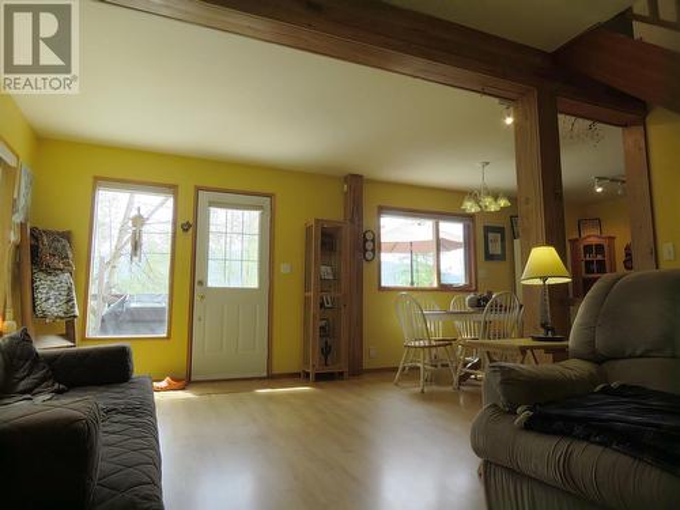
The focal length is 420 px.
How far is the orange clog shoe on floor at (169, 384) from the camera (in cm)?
403.7
